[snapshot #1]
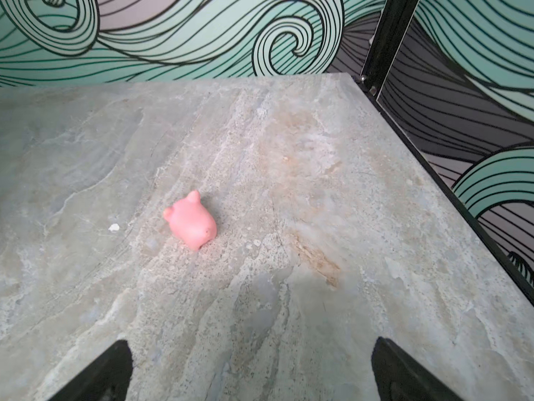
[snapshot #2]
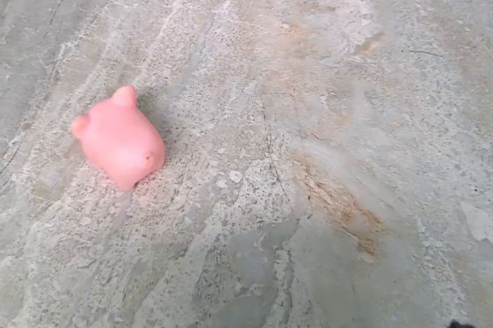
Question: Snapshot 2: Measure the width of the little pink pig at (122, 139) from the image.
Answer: I'd estimate 1.3 inches.

